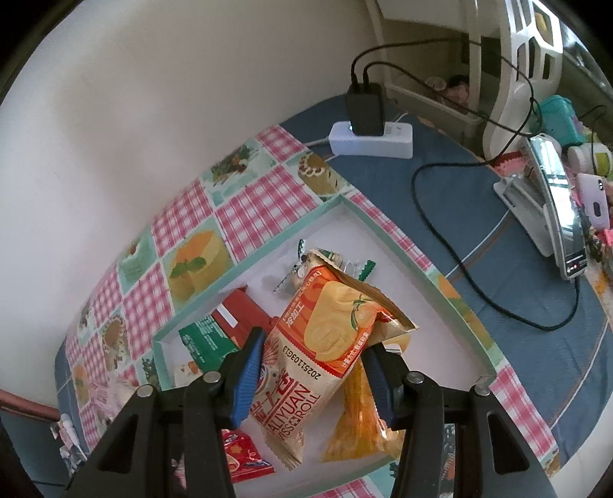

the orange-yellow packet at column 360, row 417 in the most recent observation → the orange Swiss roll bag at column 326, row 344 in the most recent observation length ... 0.076 m
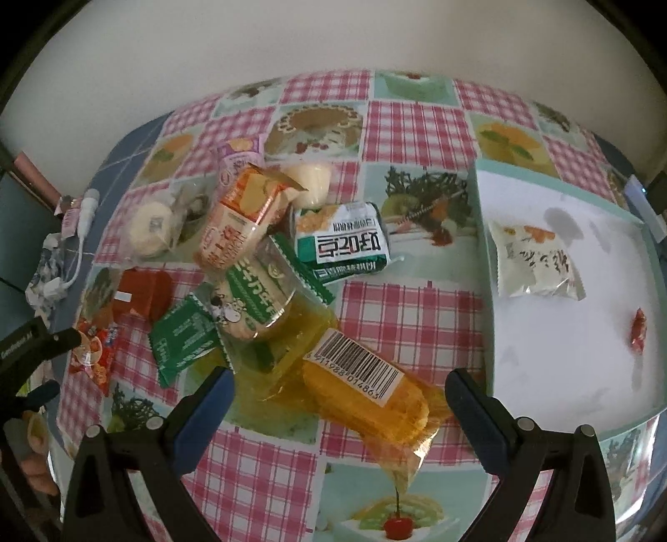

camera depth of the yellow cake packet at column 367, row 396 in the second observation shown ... 0.117 m
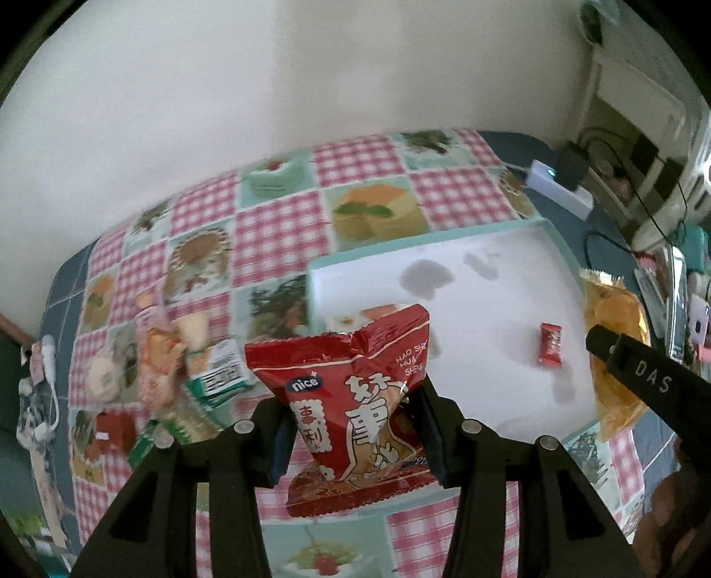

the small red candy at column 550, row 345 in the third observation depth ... 0.205 m
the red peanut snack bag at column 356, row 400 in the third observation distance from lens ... 0.084 m
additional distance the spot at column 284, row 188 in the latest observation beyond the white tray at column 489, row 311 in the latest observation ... 0.099 m
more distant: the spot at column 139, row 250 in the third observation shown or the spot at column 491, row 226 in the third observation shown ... the spot at column 139, row 250 in the third observation shown
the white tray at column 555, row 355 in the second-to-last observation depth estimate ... 0.136 m
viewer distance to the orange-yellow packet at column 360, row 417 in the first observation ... 0.124 m
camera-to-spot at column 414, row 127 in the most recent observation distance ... 0.384 m
